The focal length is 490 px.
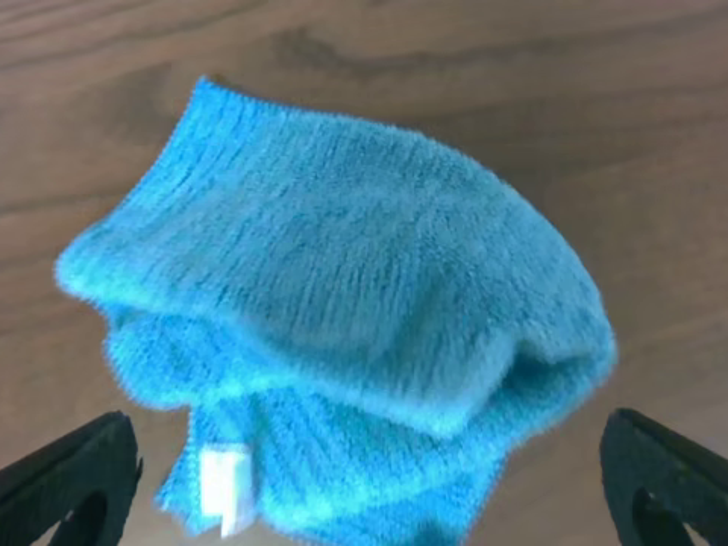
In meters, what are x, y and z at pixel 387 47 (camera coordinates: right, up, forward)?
(0.010, 0.095, 0.208)

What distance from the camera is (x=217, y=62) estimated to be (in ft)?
0.677

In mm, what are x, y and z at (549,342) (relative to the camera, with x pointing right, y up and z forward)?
(53, -20, 141)

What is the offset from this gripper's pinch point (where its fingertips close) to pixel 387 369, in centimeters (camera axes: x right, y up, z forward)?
(0.8, 0.7, 4.7)

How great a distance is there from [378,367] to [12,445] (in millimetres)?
146

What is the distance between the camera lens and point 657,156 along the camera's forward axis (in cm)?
20.0

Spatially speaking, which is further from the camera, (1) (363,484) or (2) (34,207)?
(2) (34,207)

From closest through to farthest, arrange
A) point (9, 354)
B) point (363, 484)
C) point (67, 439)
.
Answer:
1. point (67, 439)
2. point (363, 484)
3. point (9, 354)

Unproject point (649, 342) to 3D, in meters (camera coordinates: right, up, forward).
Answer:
(0.110, -0.026, 0.188)

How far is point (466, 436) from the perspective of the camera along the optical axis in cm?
14.9

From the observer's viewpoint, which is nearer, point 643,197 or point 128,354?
point 128,354

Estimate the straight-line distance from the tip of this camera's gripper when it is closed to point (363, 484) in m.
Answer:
0.066

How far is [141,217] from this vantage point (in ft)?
0.603

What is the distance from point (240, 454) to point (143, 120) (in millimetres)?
139

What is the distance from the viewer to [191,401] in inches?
6.37

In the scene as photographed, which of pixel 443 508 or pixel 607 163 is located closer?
pixel 443 508

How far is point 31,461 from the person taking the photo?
74 mm

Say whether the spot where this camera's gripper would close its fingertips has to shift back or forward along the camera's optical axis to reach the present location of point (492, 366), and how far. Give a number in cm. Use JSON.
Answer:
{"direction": "forward", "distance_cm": 4.5}

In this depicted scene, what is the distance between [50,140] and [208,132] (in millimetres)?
67

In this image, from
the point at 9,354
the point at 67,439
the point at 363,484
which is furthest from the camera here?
the point at 9,354

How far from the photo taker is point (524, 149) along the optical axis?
200 mm

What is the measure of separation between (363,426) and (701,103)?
19.1 cm

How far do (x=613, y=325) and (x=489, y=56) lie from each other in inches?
4.76

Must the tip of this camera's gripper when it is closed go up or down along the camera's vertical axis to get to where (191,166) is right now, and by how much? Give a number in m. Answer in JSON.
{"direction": "up", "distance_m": 0.077}

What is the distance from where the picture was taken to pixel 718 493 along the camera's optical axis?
63 millimetres

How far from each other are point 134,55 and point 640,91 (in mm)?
214

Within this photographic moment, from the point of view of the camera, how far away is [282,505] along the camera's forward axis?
0.159 meters
